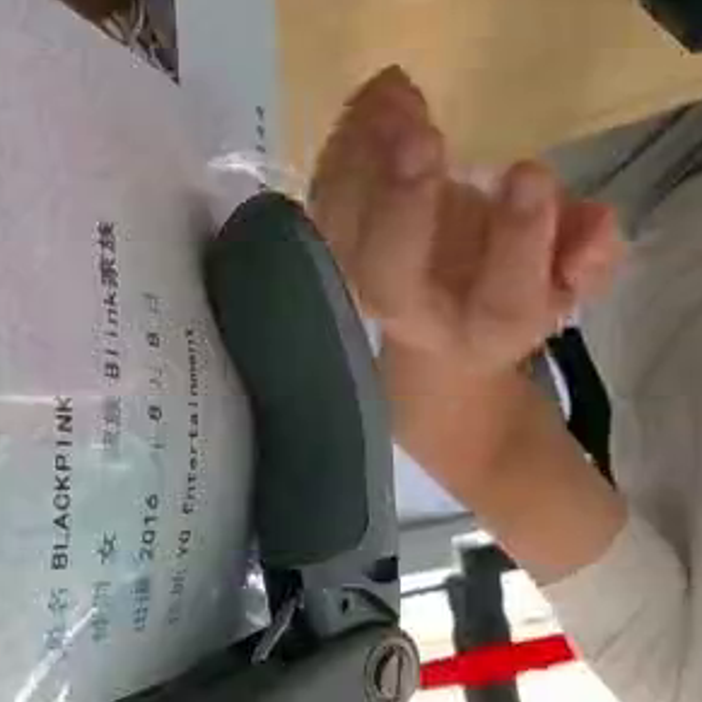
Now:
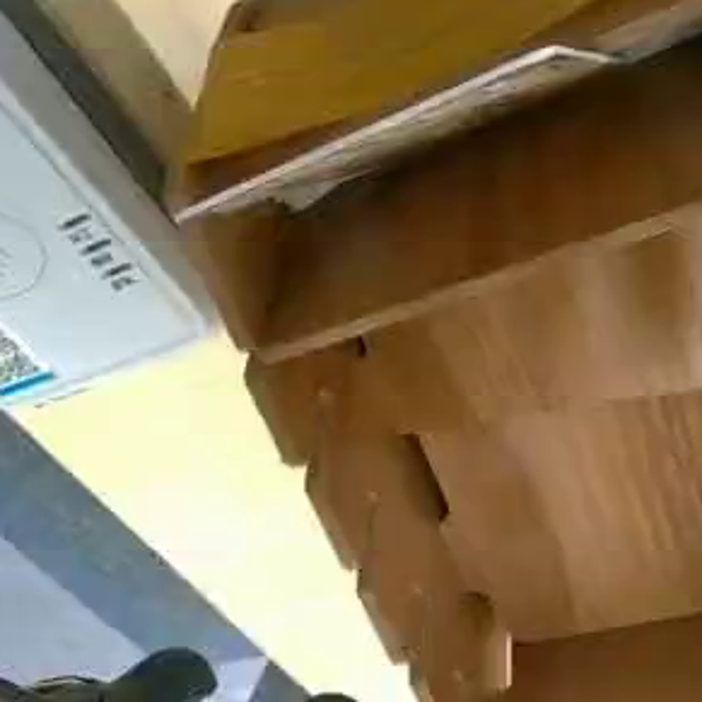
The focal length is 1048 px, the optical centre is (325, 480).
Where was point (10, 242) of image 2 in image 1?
out of view
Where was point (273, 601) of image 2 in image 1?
out of view
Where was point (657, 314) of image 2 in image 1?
out of view
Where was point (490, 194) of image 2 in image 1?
out of view
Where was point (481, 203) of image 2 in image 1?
out of view
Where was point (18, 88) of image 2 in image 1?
out of view
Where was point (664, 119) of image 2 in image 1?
out of view
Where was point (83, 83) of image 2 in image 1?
out of view
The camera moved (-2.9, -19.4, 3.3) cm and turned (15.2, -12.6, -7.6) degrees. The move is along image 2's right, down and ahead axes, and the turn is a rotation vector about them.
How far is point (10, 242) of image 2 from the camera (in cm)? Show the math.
In image 1: out of view, so can't triangulate
Estimated depth ≈ 25.0 cm
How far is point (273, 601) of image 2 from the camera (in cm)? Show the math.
In image 1: out of view, so can't triangulate
Estimated depth ≈ 42.6 cm
